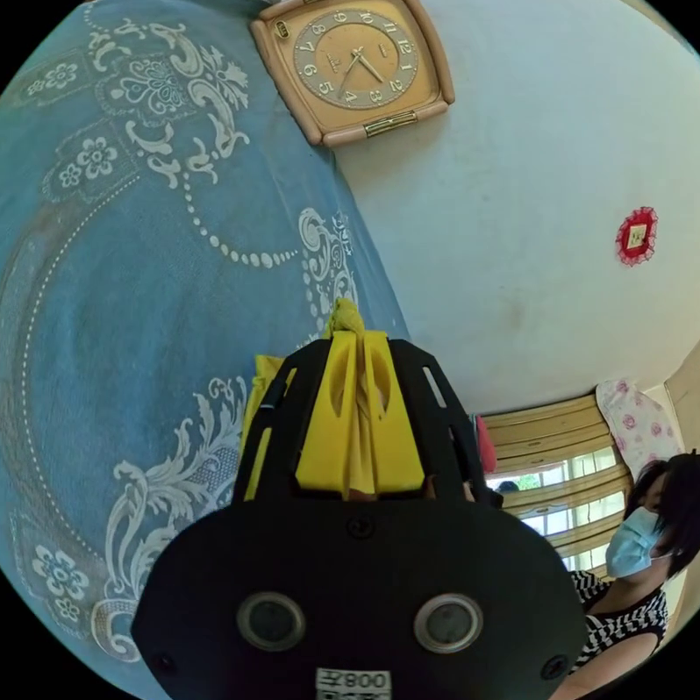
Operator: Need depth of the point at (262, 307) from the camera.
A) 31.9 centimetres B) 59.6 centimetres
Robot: A) 31.9 centimetres
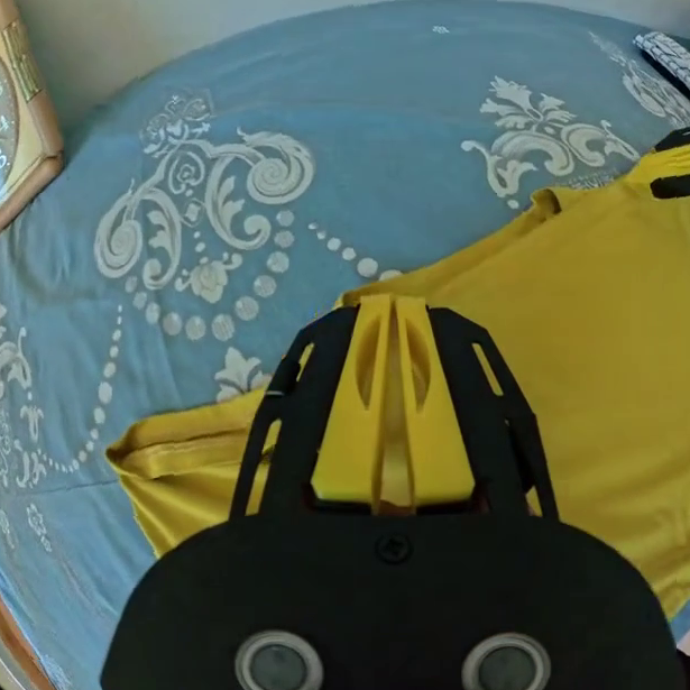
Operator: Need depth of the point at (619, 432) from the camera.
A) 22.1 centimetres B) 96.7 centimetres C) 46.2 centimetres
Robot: A) 22.1 centimetres
